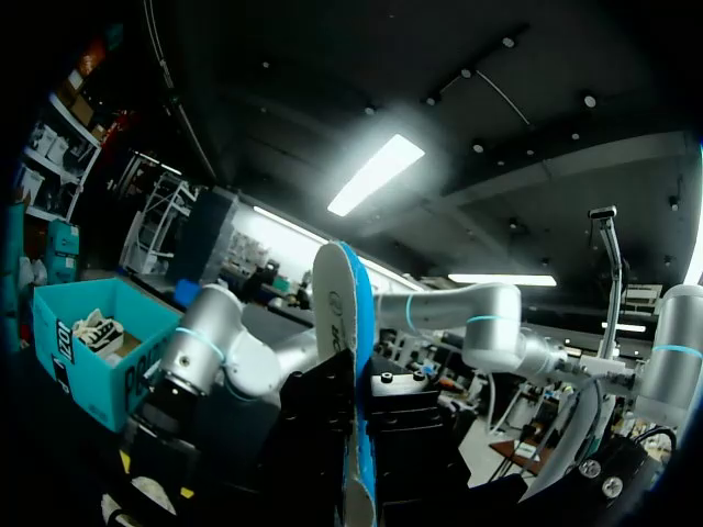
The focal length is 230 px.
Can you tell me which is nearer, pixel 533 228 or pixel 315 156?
pixel 533 228

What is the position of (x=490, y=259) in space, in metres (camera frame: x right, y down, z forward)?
(2.247, -0.173, 3.498)

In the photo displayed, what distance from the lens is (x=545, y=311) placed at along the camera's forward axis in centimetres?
388.6

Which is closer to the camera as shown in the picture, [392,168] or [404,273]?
[392,168]

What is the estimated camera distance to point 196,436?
1.016 ft

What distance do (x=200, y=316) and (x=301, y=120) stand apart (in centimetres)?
279.8

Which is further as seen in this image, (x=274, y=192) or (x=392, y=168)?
(x=274, y=192)

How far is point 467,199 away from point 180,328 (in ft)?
9.07

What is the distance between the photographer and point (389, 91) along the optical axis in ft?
5.41

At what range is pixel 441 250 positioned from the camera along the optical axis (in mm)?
3972

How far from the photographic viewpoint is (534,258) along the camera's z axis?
293.3 cm

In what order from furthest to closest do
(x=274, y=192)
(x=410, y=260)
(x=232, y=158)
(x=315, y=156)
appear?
1. (x=410, y=260)
2. (x=274, y=192)
3. (x=232, y=158)
4. (x=315, y=156)

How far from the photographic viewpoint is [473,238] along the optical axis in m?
3.19

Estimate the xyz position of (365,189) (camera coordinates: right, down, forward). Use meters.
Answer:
(0.077, -0.888, 2.459)

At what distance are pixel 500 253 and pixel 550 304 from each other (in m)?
2.20

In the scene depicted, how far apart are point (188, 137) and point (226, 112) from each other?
1.13 metres

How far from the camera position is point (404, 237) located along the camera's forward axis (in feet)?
13.41

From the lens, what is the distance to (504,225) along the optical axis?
8.702 feet

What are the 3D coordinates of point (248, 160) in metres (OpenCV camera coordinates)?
(-1.934, -1.927, 3.451)

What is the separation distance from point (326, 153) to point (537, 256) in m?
3.49

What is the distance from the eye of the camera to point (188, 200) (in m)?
2.93

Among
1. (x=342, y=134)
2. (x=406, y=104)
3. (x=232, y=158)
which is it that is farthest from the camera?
(x=232, y=158)

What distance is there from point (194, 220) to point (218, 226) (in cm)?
21.9
